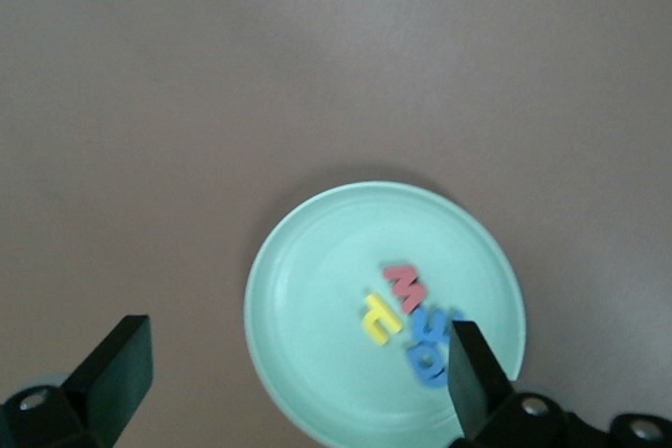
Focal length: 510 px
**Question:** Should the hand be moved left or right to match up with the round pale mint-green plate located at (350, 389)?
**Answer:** right

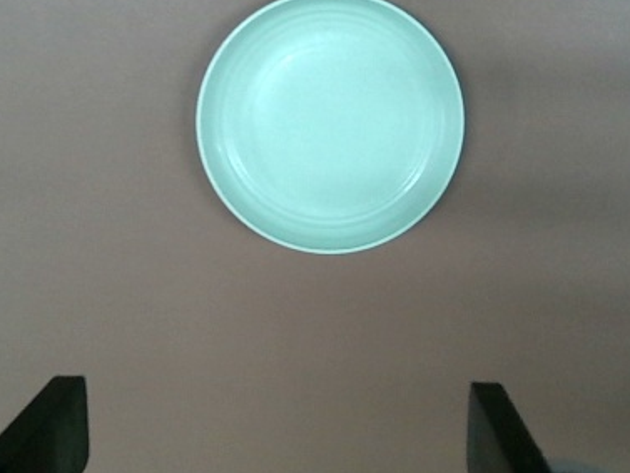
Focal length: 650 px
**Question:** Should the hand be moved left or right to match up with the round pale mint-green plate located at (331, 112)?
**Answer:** right

